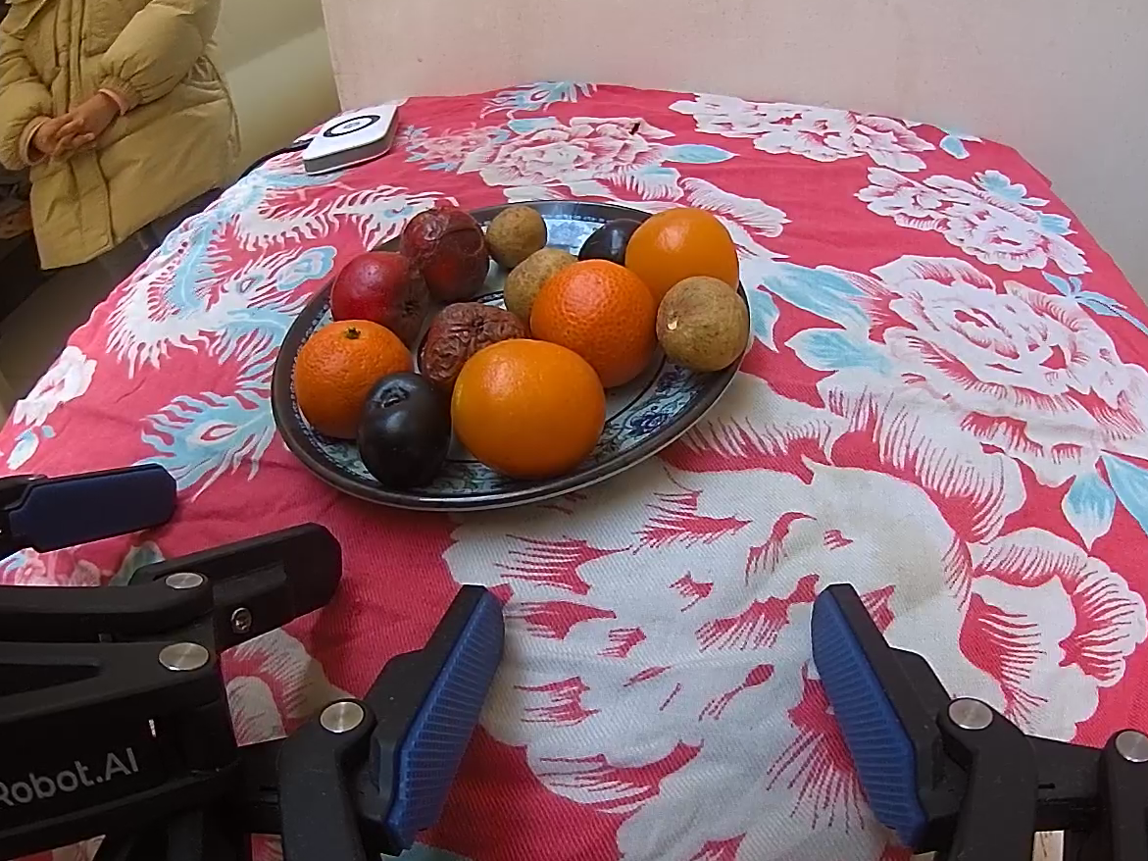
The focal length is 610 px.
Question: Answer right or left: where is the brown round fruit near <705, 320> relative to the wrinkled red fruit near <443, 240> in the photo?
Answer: Right

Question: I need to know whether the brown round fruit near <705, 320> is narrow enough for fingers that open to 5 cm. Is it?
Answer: Yes

